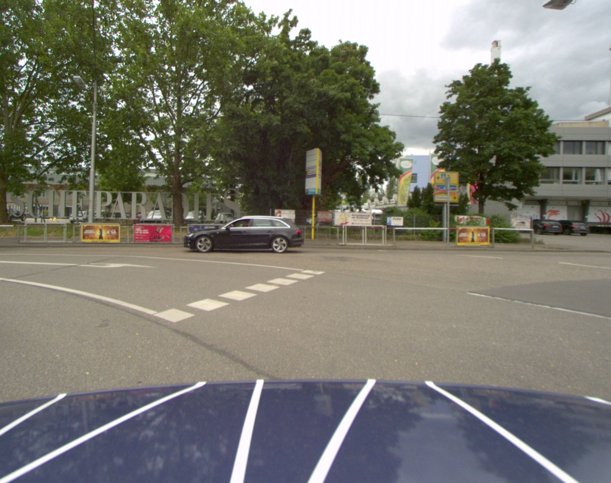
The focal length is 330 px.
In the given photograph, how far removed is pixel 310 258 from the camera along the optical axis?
40.1 feet

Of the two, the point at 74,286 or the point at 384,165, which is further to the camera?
the point at 384,165

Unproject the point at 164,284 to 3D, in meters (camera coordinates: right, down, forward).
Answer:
(-3.16, 0.95, 7.00)

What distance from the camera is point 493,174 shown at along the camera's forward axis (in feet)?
77.2

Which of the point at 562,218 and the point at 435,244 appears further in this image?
the point at 562,218

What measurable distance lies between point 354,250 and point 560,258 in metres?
8.23

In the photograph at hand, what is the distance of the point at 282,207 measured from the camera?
21061mm

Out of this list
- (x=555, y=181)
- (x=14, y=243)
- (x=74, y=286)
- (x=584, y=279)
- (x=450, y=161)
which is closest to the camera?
(x=74, y=286)

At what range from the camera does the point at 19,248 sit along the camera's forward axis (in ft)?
44.7

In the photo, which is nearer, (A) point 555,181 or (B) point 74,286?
(B) point 74,286

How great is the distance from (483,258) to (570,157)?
38680 mm

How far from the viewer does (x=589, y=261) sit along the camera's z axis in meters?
14.3

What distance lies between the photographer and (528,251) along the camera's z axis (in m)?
17.8

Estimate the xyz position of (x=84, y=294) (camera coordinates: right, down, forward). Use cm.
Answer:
(-430, 102, 592)

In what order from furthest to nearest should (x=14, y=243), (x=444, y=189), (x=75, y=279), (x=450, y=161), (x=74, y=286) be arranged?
(x=450, y=161) > (x=444, y=189) > (x=14, y=243) > (x=75, y=279) > (x=74, y=286)

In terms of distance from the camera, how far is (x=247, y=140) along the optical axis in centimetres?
1708

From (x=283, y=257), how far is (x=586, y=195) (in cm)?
4562

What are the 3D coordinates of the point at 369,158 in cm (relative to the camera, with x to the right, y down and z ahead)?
(331, -450, 1819)

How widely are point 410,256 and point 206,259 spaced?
26.9 feet

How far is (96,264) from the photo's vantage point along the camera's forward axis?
9.11 meters

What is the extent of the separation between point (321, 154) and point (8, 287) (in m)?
15.3

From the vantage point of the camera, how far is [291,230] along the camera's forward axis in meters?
12.7

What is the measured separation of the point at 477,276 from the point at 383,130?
46.0 feet
